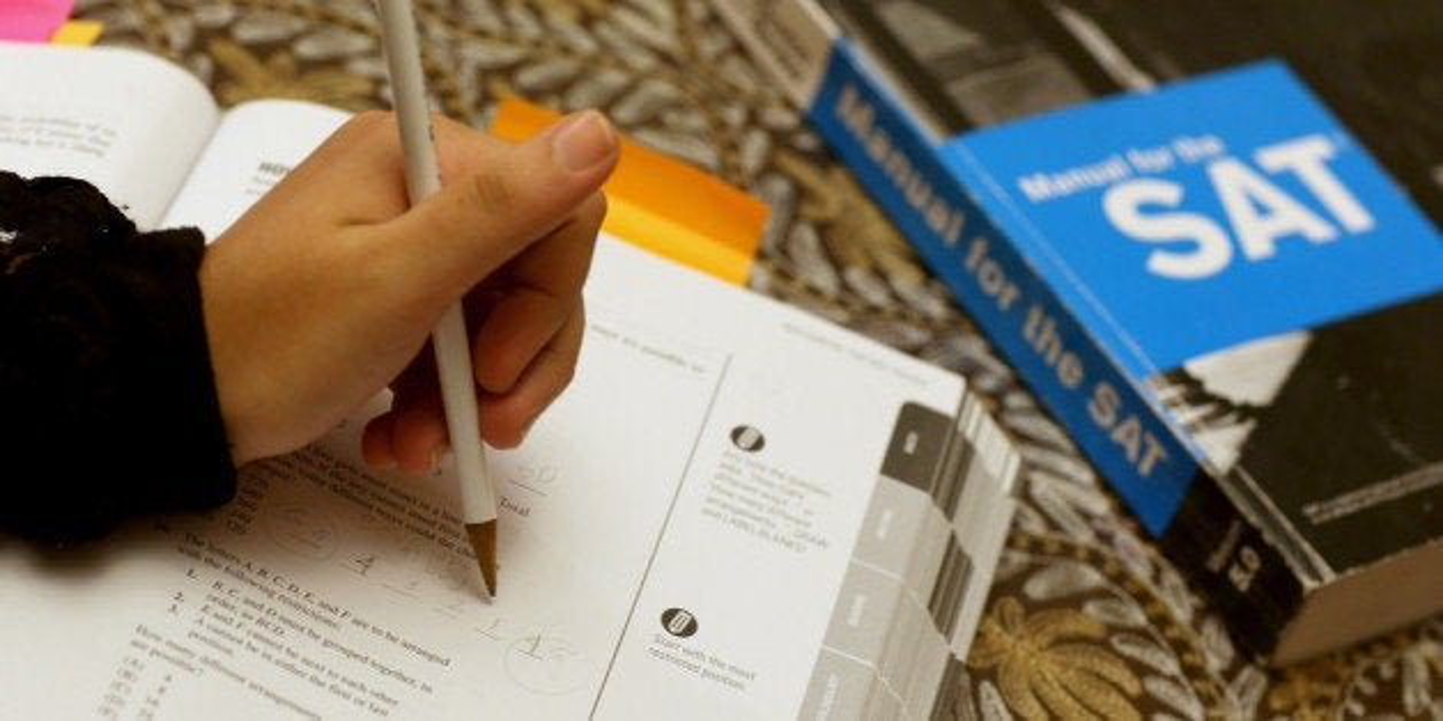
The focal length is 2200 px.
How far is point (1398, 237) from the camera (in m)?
0.550
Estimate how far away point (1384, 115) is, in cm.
57.3
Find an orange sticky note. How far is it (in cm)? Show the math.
Position in the image: (665, 203)
Edges: (497, 109), (754, 253)
Span in the image = sqrt((754 - 497)**2 + (253 - 109)**2) = 295 px
True span ~ 7.2 cm
Distance from the camera = focal length * true span / span in the image = 2200 * 7.2 / 295 = 53.7 cm
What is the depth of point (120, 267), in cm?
41.7
